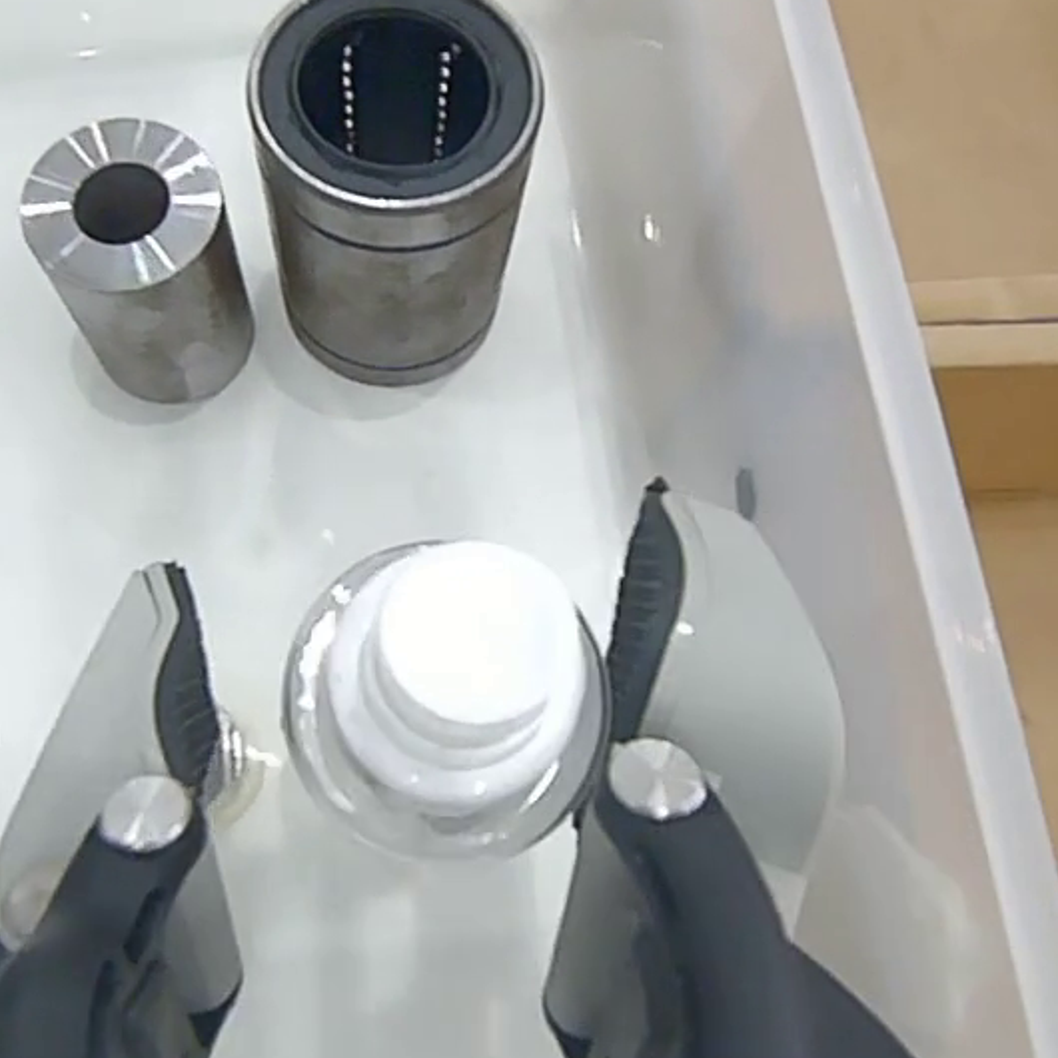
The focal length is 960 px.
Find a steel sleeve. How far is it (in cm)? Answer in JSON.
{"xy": [138, 266], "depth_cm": 17.6}
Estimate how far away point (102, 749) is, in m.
0.098
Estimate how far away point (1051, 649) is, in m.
0.213
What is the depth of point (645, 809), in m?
0.085
